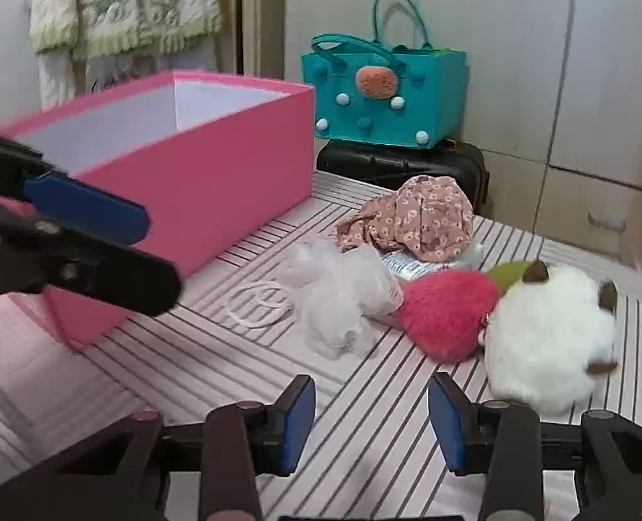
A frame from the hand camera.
Give the depth of the black case near (406, 163) relative to the camera. Give it in centimetres.

94.7

camera to point (42, 7) distance pls
Give it in centimetres.

90.2

what is distance of point (15, 495) to the camera
Give it in centimetres.

5.5

Is it point (541, 304) or point (588, 181) that's farther from the camera?

point (588, 181)

Estimate the camera's range to point (22, 150). Give it in centimetres.

18.1

